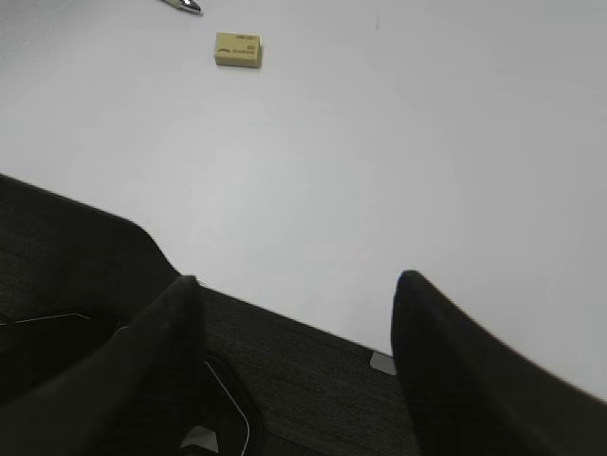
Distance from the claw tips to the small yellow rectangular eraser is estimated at 10.5 inches.
